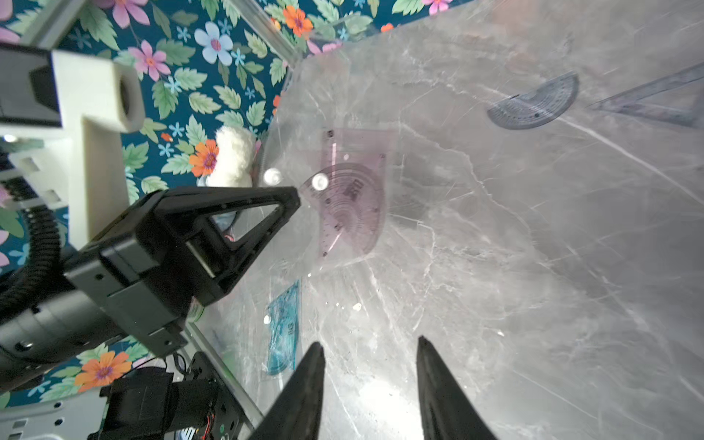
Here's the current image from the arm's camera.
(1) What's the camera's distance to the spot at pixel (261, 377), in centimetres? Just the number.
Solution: 39.6
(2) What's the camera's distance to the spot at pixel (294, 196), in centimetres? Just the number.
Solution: 17.9
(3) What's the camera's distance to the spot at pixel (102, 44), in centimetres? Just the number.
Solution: 49.0
